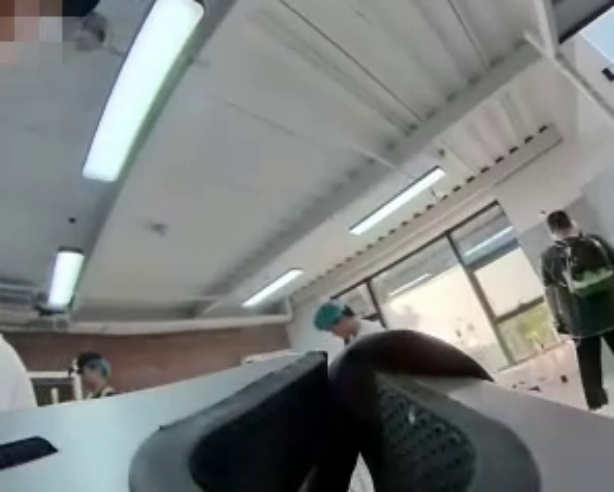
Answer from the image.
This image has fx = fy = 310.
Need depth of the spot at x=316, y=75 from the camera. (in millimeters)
1910 mm
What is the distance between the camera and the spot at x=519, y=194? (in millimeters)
3590 mm
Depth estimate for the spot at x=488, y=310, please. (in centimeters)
401.0 cm
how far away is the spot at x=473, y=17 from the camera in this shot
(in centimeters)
164.8 cm
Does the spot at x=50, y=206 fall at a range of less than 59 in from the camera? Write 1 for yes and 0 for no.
0
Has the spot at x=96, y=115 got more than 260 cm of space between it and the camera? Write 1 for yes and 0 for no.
0
